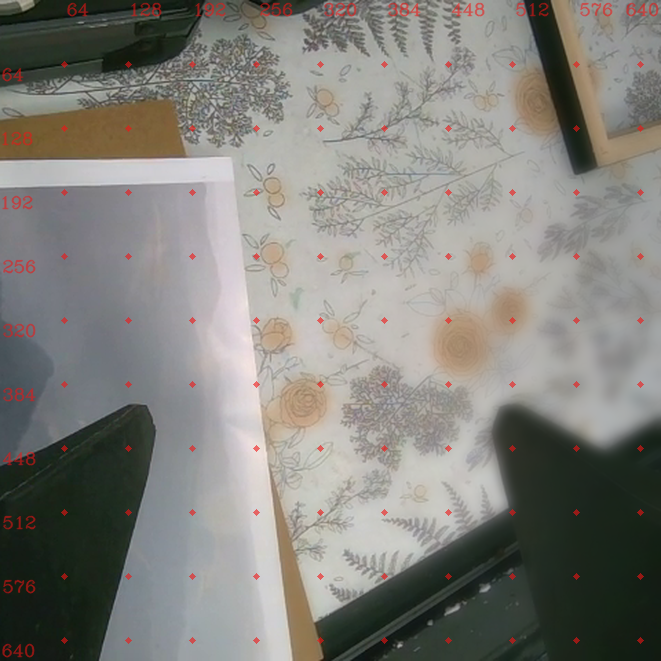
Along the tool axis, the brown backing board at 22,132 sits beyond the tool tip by 165 millimeters.
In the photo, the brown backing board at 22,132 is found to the left of the gripper.
